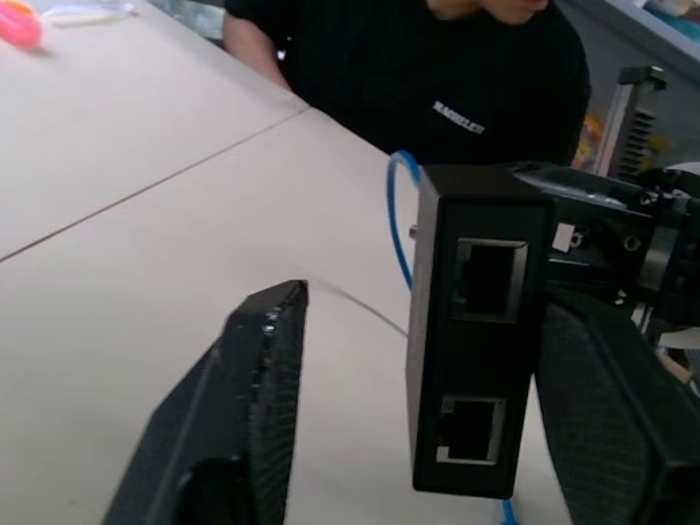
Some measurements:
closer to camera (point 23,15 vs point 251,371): point 251,371
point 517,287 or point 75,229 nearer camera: point 517,287
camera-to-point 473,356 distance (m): 0.093
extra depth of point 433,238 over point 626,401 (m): 0.029
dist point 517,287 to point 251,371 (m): 0.047
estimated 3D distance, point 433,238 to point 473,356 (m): 0.022
